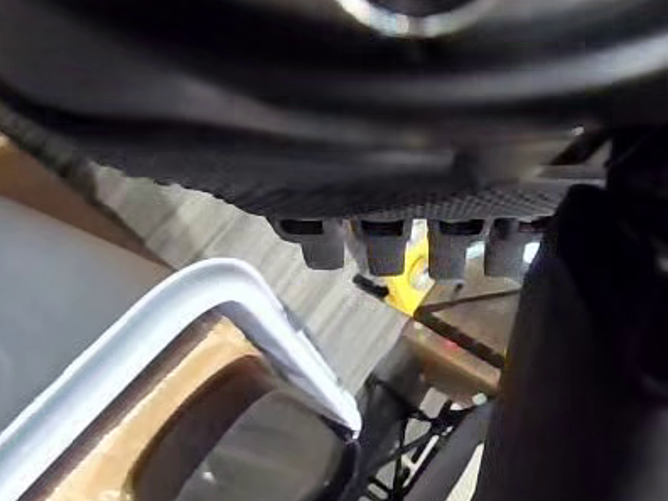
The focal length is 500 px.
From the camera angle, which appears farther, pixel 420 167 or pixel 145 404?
pixel 145 404

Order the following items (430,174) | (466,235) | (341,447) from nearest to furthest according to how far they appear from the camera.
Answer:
(430,174)
(466,235)
(341,447)

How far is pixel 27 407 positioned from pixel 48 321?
69 mm

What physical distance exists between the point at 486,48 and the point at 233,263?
35.5cm

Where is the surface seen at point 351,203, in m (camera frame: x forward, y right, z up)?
(0.078, 0.003, 0.007)

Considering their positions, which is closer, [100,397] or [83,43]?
[83,43]

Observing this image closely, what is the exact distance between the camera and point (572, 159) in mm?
56

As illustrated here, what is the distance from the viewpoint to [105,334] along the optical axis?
1.168 feet

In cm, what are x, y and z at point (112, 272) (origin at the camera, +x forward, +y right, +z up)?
(40.6, -16.0, -1.9)

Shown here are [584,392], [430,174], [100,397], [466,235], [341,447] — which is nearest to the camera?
[584,392]

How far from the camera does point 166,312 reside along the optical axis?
0.361 metres

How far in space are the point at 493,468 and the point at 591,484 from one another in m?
0.016

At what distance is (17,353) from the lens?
0.392 m

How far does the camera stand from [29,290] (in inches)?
17.01

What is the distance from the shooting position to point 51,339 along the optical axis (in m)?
0.384

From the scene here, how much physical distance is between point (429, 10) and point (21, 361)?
0.417 metres

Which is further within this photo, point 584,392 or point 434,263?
point 434,263

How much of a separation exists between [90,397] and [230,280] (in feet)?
0.377

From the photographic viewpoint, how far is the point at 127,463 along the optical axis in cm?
36.9

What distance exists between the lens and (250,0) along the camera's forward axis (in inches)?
1.89

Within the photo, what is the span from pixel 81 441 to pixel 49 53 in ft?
1.176

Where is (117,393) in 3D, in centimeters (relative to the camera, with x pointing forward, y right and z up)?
(35.2, -14.0, -9.6)

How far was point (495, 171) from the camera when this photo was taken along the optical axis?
6.1 centimetres
